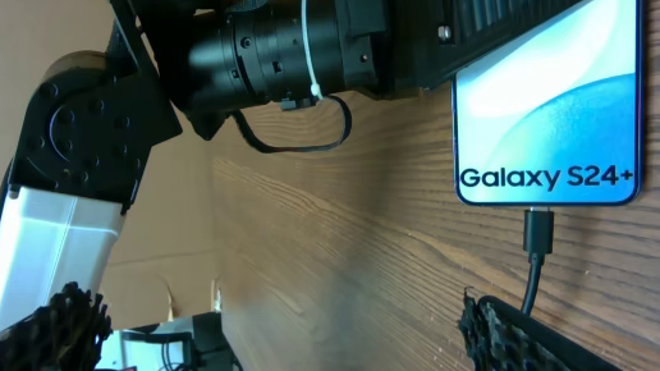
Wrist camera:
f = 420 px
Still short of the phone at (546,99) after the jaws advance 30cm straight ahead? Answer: No.
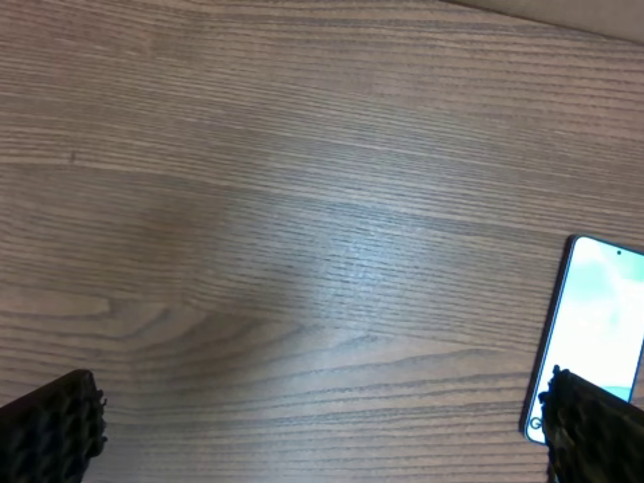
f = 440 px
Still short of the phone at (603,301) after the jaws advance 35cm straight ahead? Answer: No.
